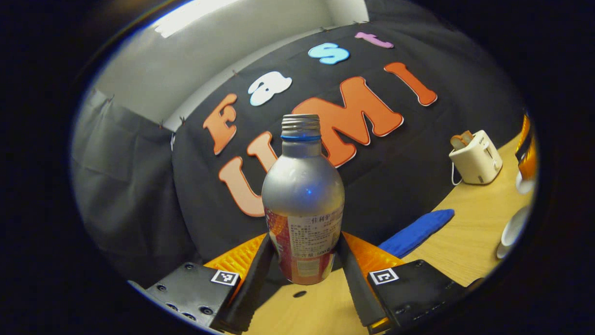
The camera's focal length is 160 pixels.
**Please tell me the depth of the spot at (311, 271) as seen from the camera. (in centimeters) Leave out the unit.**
11.6

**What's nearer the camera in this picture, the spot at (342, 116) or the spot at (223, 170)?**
spot at (342, 116)

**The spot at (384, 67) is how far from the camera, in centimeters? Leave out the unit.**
48.2

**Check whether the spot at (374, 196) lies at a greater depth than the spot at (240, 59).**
no

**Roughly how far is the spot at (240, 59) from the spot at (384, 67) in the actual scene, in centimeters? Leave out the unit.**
192.2

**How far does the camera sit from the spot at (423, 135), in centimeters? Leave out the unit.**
42.4

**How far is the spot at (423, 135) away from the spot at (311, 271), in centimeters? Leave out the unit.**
59.9

